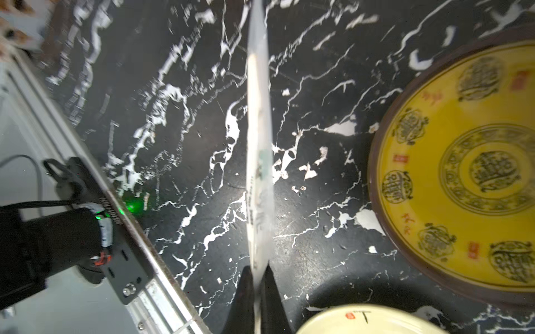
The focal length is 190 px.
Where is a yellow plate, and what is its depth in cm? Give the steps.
Location: (463, 162)
Opposite edges: (451, 54), (451, 290)
Apparent size = 290 − 54 = 236 px
Real size ≈ 14.1 cm
Distance from the camera = focal length × real size / apparent size = 190 × 14.1 / 236 = 11.4 cm
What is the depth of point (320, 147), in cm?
15.6
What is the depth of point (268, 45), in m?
0.164
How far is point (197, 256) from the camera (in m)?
0.211
